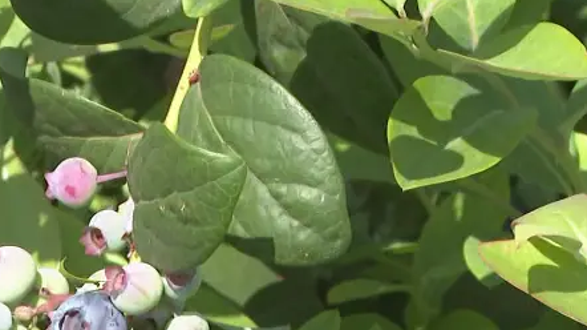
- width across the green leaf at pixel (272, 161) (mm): 21
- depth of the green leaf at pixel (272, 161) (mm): 307
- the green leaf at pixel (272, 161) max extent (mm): 41
